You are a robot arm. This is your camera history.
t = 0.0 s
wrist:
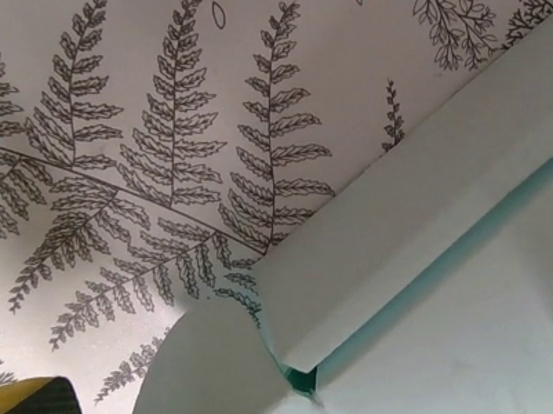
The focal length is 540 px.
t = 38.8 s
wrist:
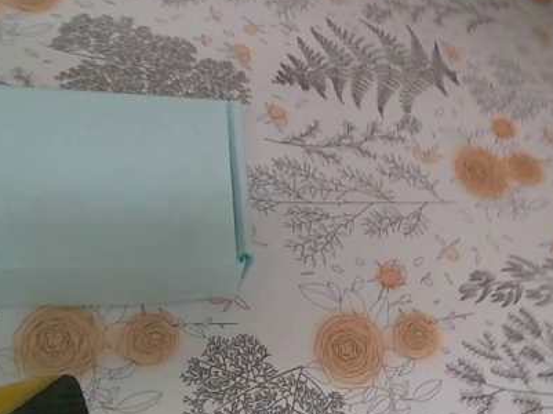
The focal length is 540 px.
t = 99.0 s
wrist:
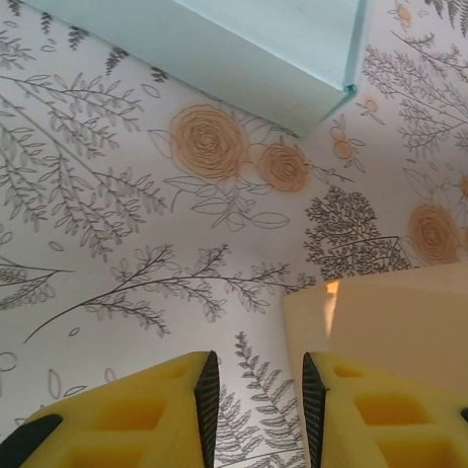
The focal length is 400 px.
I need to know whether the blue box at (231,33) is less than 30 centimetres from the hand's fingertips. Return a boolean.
true
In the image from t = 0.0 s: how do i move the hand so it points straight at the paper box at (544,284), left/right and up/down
right: 3.9 centimetres and up: 1.4 centimetres
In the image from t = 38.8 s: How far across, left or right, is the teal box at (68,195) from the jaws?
left: 12.4 centimetres
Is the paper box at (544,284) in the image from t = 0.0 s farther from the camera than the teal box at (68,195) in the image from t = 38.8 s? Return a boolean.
false
